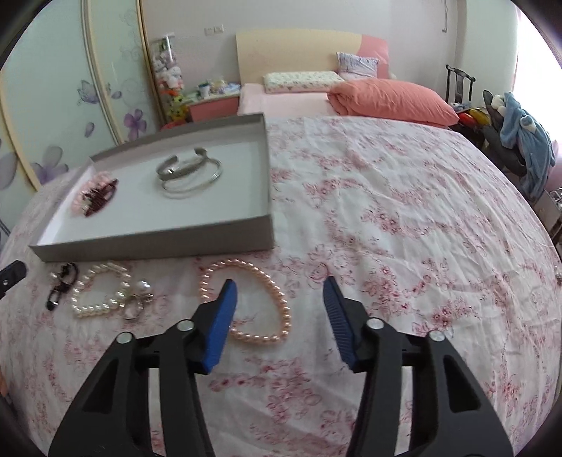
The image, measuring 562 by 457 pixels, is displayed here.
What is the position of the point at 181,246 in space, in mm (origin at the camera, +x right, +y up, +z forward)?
(-72, -13, 145)

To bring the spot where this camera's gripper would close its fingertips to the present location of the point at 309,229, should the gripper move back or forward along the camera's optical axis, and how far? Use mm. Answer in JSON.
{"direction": "forward", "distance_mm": 42}

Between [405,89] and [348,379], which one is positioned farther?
[405,89]

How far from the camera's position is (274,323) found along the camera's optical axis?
0.403 ft

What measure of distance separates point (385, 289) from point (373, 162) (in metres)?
0.16

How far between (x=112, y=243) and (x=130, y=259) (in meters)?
0.03

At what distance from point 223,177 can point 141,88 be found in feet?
6.65

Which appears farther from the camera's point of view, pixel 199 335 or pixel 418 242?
pixel 418 242

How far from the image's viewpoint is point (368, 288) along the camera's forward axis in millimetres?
134

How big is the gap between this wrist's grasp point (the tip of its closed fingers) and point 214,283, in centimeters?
4.9

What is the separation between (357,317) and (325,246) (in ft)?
0.27

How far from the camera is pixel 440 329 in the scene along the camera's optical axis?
0.348 ft

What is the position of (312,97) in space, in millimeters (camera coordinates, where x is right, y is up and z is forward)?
(225, 931, 1330)

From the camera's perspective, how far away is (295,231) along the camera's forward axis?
0.17 meters

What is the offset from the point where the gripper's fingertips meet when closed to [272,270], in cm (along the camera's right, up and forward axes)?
(-0.7, 0.8, 2.0)

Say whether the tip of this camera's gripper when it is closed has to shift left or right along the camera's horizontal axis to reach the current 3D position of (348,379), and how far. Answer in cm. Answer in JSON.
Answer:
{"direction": "right", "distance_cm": 3.7}

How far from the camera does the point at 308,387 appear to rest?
0.314ft

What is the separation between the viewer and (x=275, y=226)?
17.5cm

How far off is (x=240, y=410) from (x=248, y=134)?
300mm

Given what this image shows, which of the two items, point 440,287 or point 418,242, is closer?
point 440,287

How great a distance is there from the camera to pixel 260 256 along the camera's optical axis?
6.15 inches

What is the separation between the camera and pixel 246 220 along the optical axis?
0.436 feet

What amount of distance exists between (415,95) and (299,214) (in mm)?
1183

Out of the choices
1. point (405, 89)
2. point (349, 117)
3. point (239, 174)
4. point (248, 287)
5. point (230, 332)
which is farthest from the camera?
point (405, 89)

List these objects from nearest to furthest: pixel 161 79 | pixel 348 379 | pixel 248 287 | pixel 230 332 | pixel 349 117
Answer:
pixel 348 379 → pixel 230 332 → pixel 248 287 → pixel 349 117 → pixel 161 79

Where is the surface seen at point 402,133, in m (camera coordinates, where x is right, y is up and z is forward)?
(0.205, 0.160, 0.299)

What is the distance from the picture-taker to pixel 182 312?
128 millimetres
